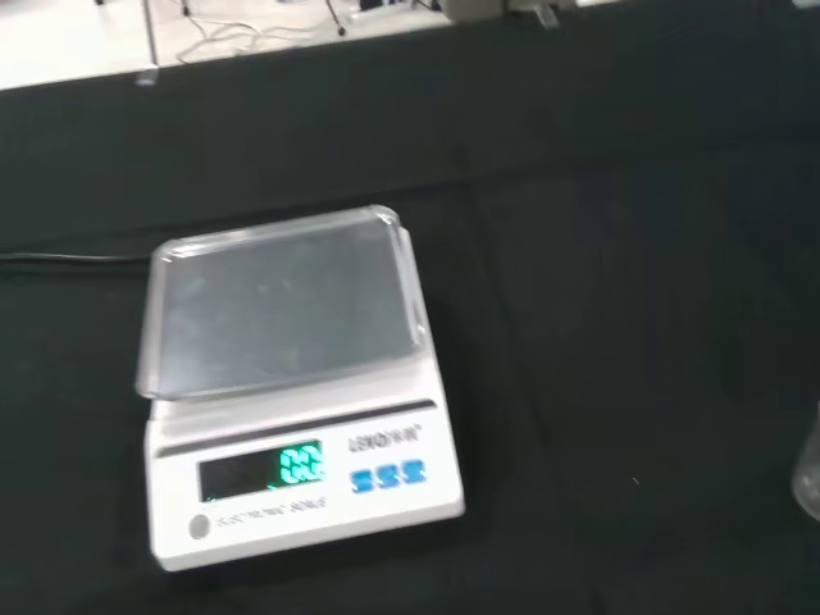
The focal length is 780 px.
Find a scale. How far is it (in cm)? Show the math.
Pixel: (297, 432)
Edges: (151, 410), (435, 357)
Span in pixels = √((435 - 151)² + (410 - 357)²) = 289 px
Physical span ≈ 18.3 cm
Distance = focal length × physical span / span in pixels = 780 × 18.3 / 289 = 49.4 cm
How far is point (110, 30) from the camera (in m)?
2.721
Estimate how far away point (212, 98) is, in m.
0.900
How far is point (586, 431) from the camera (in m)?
0.534
